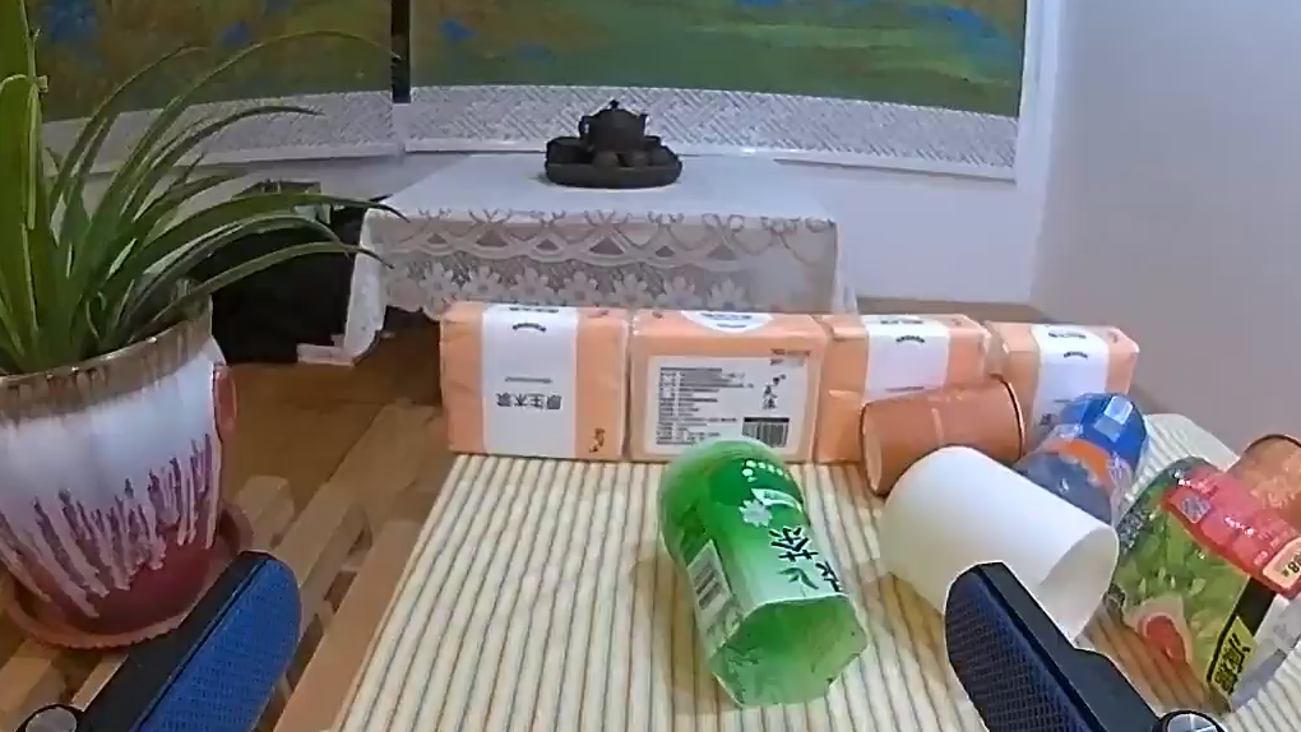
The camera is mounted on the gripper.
**If I add a logo on one half, which half keeps it off the white cup at (996, 543), left or right?**
Left

**If the image were rotated 90 degrees clockwise, would the potted plant be below or above the white cup at (996, 543)?**
Above

**If you stood where the camera is, facing the same way, which way, left or right, would you turn your head to look straight at the orange cup at (944, 426)?**
Right

**From which side of the photo should a sideways-moving cover start so that the green cup at (760, 568) stays visible longer than the brown patterned cup at (1282, 478), right or left?**
Right

**Treating the picture as a map oriented with north at the top, which is further south: the orange cup at (944, 426) or the green cup at (760, 568)?**
The green cup

**Which wording, closer to or farther from, turns 'the orange cup at (944, 426) is ___ the lens than the green cup at (760, 568)' into a correct statement?**
Farther from

